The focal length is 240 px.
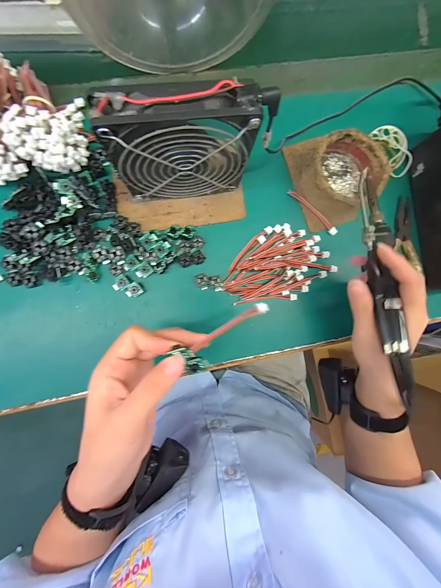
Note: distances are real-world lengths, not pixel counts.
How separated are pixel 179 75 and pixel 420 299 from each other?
0.353 m

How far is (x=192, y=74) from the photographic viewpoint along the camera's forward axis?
29.0cm

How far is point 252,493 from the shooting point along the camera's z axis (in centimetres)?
22.3

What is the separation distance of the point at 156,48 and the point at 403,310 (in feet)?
1.204

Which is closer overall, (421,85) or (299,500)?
(299,500)

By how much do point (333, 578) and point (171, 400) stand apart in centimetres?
28.4

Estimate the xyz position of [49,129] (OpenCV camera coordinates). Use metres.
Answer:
(-0.165, -0.158, 0.234)

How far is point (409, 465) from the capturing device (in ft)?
0.932

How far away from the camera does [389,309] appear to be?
0.216 m

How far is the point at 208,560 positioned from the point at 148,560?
0.158 ft

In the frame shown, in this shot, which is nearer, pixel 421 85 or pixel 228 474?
pixel 228 474

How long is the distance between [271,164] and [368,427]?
0.328m

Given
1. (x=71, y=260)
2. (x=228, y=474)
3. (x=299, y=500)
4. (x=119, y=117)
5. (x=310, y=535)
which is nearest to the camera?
(x=119, y=117)

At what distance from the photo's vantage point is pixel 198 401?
39.7cm

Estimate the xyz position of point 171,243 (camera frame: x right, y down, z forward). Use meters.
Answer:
(-0.056, -0.058, 0.278)

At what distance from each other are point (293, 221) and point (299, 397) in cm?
34.6

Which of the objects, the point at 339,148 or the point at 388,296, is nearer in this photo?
the point at 388,296

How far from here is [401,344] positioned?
0.690 feet

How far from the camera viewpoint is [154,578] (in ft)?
0.577

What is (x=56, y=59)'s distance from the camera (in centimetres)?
27.0

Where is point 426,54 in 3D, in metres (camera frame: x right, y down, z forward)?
(0.271, -0.314, 0.319)

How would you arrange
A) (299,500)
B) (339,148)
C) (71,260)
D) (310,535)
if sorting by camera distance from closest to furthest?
(310,535)
(299,500)
(71,260)
(339,148)

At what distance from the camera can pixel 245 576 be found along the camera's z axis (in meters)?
0.178
